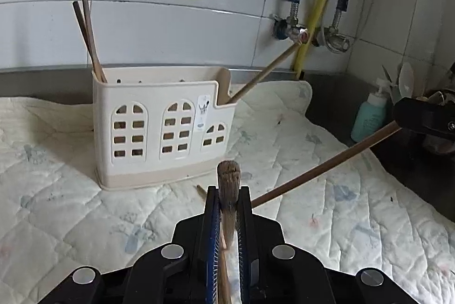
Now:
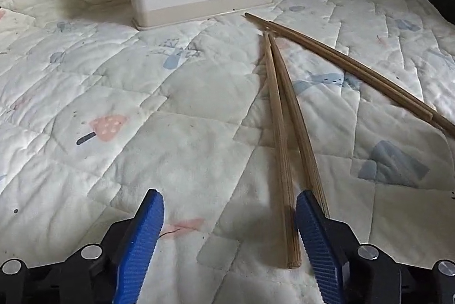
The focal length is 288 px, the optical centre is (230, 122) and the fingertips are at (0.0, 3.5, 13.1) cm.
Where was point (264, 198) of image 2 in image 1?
out of view
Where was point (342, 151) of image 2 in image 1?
out of view
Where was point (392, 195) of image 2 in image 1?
out of view
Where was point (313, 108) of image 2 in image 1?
out of view
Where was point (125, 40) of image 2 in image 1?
[89, 200]
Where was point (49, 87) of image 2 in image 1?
[25, 244]
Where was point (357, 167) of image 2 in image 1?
out of view
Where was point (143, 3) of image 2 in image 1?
[107, 167]
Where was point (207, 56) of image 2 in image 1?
[161, 241]
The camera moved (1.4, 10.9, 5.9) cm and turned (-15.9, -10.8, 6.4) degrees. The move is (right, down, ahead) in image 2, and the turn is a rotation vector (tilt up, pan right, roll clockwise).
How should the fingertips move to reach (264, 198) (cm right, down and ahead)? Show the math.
Match in image 1: out of view, so can't triangulate
Depth ~ 14.2 cm
Right of the camera = (x - centre x) * depth / focal length = (264 - 230) * 14.2 / 288 = 1.7 cm
Down from the camera = (y - centre y) * depth / focal length = (198 - 122) * 14.2 / 288 = 3.7 cm
Offset = (right, down, depth) - fingertips = (1.7, 3.7, 14.2) - (0.0, 3.5, 13.1) = (1.7, 0.2, 1.1) cm
Between the fingers? maybe
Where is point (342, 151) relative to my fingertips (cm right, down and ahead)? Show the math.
Match in image 1: out of view, so can't triangulate
Depth ~ 16.6 cm
Right of the camera ~ 6.8 cm
Down from the camera ~ 1.7 cm
Offset = (right, down, depth) - fingertips = (6.8, 1.7, 16.6) - (0.0, 3.5, 13.1) = (6.8, -1.8, 3.5) cm
Between the fingers? no
